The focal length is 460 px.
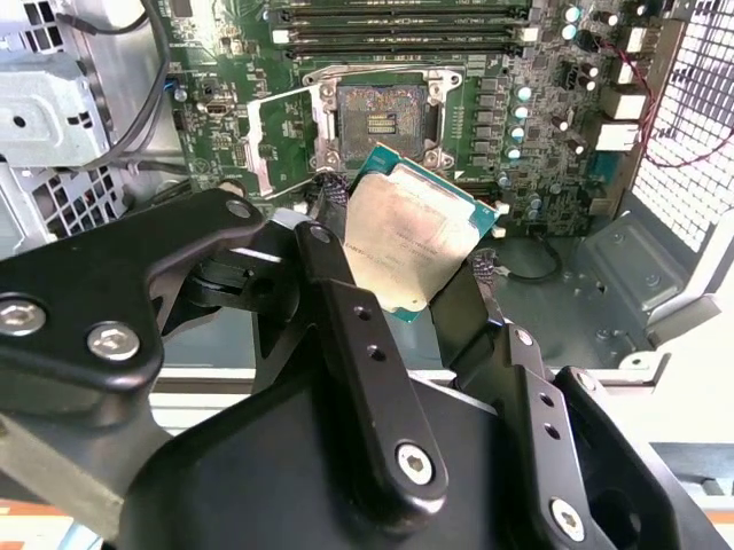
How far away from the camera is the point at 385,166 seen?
0.147 metres

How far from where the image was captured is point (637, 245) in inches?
10.63

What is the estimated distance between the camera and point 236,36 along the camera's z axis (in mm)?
281

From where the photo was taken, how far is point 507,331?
116 millimetres

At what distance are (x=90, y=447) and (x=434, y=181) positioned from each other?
11.4cm

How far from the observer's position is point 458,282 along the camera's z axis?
14.5cm

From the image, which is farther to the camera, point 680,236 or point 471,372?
point 680,236

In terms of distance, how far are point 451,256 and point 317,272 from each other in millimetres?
61

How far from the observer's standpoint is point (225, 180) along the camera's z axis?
1.105 ft

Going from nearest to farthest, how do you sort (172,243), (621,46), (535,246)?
(172,243) < (621,46) < (535,246)

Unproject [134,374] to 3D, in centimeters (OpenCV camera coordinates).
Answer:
(-3.1, 1.4, 6.2)

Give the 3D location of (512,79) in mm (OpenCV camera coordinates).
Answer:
(95, -124, 291)

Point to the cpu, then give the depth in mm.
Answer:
(407, 245), 144 mm

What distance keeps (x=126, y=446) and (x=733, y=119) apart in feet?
0.892

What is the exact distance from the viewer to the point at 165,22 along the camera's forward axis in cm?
27.7

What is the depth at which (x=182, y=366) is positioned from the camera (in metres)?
0.242

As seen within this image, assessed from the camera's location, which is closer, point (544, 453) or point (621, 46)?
point (544, 453)

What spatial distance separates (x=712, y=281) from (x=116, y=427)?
25.8 cm
